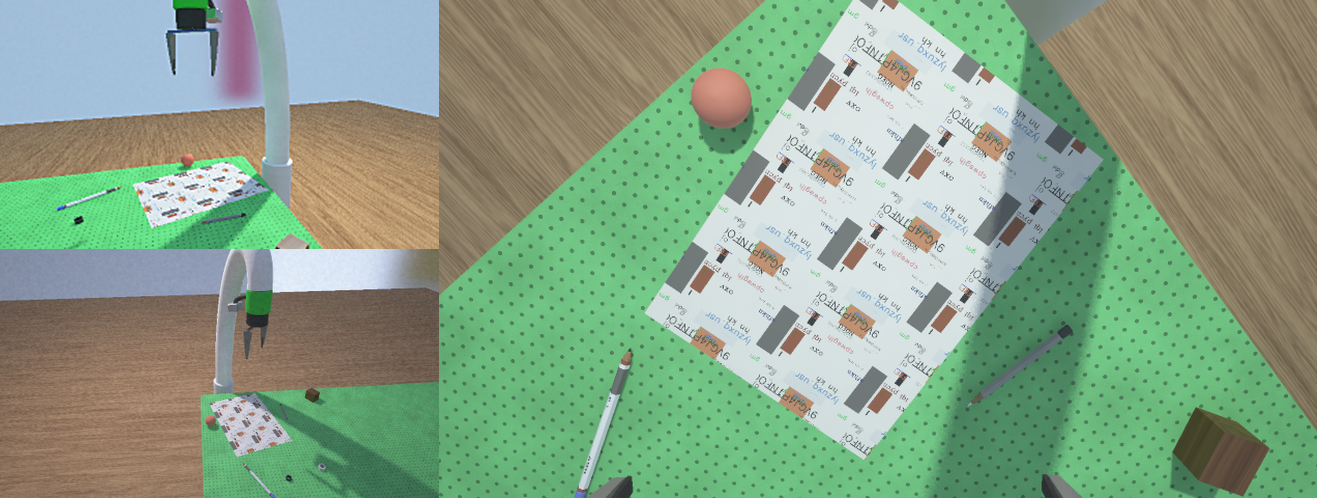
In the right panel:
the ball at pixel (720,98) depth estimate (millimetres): 360
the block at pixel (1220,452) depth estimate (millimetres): 400
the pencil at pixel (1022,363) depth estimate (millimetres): 424
